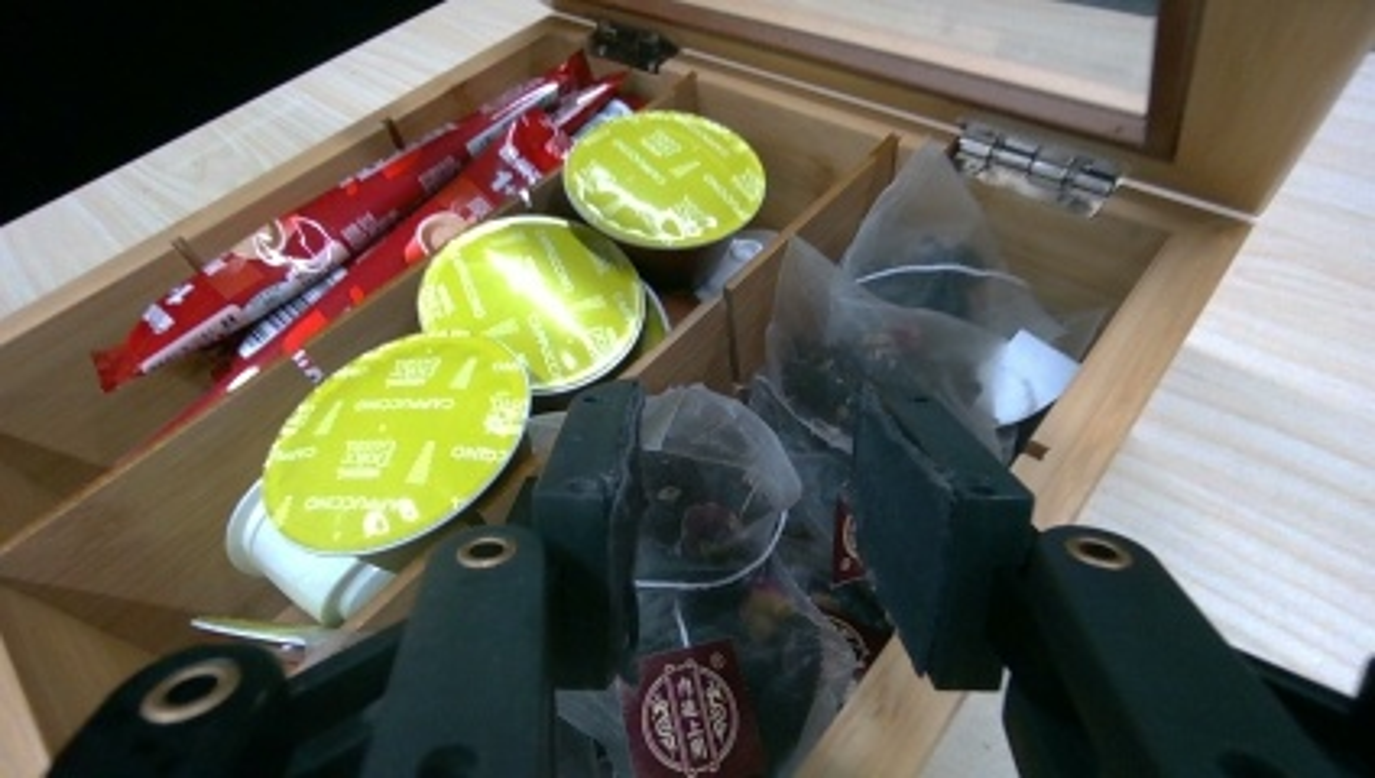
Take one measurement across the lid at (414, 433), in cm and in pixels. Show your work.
True size ≈ 5.2 cm
Opposite edges: (266, 507), (527, 377)
Size in pixels = sqrt((527 - 266)^2 + (507 - 377)^2) = 292 px
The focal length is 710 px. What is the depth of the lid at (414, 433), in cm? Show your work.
Depth = focal length * true size / size in pixels = 710 * 5.2 / 292 = 12.6 cm
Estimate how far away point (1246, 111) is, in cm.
10.8
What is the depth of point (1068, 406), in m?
0.123
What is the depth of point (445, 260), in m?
0.170
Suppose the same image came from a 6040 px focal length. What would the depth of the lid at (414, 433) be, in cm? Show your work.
Depth = focal length * true size / size in pixels = 6040 * 5.2 / 292 = 107.6 cm
